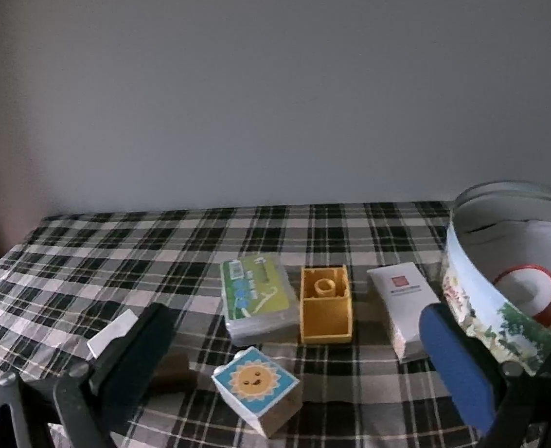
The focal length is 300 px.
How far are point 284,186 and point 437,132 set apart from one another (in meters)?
0.210

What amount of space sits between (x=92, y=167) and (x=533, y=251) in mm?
604

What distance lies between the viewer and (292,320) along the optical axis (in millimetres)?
207

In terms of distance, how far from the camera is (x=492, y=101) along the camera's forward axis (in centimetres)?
28.4

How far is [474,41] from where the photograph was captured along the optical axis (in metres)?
0.250

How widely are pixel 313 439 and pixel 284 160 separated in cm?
30.7

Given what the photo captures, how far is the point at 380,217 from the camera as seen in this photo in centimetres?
35.3

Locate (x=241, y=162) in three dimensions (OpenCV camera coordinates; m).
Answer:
(-0.044, -0.079, 0.379)

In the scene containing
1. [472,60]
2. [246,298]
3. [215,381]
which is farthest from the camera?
[472,60]

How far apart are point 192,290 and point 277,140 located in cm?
20.1

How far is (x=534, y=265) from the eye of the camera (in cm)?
15.3

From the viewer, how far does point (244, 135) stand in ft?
1.180

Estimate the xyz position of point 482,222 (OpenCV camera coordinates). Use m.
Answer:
(0.218, 0.000, 0.264)

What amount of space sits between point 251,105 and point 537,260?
364mm

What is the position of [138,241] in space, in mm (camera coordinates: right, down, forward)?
(-178, 23, 363)

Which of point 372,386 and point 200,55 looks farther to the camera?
point 200,55

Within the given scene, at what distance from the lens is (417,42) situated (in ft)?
0.880

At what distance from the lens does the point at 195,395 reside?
0.580 feet

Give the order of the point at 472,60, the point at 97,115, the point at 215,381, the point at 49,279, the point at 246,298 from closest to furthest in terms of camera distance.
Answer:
1. the point at 215,381
2. the point at 246,298
3. the point at 472,60
4. the point at 49,279
5. the point at 97,115

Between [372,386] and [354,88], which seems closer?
[372,386]

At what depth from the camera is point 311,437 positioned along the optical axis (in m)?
0.146

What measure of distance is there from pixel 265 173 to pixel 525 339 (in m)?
0.335
